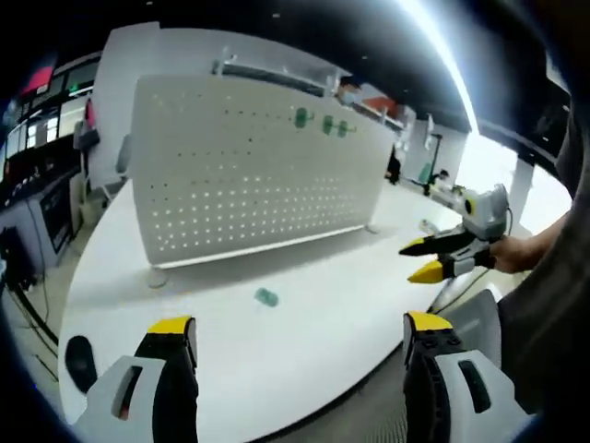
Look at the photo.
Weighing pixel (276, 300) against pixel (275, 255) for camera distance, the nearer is pixel (276, 300).
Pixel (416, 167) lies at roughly 447 cm from the camera.
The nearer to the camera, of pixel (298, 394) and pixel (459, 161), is pixel (298, 394).
